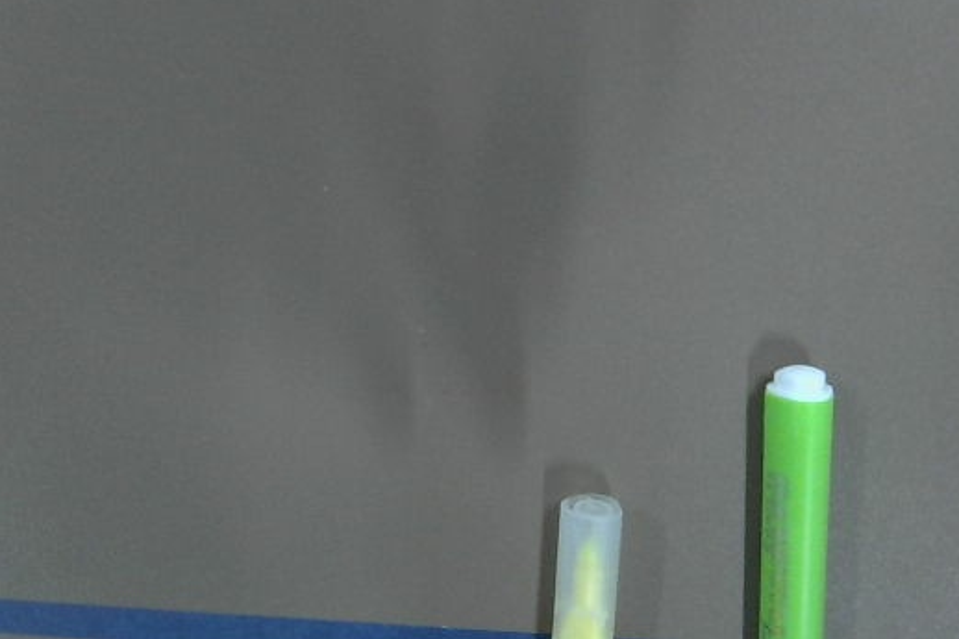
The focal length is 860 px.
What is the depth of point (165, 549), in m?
0.227
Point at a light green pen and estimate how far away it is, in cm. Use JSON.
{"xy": [797, 441], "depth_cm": 20.2}
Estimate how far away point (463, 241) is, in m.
0.211
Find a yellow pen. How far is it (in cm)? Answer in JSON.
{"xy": [591, 517], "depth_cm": 21.3}
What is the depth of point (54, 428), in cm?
22.4
